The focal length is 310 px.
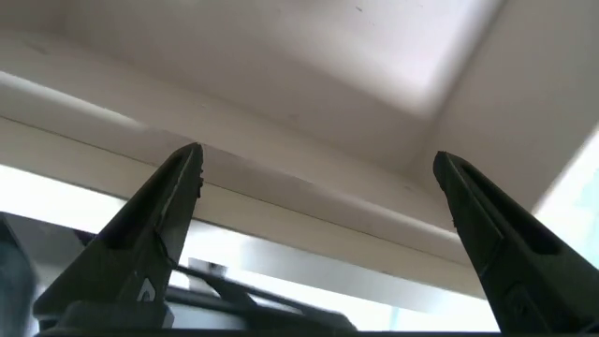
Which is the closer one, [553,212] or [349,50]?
[553,212]

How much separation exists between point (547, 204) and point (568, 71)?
84mm

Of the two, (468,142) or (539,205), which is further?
(468,142)

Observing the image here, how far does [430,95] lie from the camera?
0.283 m

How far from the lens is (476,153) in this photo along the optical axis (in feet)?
0.742

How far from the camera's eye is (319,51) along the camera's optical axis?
257 mm

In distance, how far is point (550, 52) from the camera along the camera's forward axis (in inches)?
7.89

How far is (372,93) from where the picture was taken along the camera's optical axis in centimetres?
27.7

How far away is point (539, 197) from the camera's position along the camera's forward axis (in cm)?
17.5

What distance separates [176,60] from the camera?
0.779 feet

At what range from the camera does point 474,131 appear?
23.7cm

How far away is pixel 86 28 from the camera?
21.9cm

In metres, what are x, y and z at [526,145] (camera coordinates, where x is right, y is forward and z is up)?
(0.145, 0.193, 0.014)

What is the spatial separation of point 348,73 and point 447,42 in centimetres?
9.4

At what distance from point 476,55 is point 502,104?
65 millimetres

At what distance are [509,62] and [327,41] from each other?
5.50 inches

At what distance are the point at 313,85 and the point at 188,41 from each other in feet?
0.345

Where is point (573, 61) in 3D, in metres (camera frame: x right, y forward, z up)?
(0.167, 0.185, 0.065)

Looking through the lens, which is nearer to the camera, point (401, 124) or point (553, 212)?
point (553, 212)

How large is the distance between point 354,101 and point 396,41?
62mm

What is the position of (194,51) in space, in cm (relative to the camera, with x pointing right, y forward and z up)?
(-8.1, 23.8, 9.0)
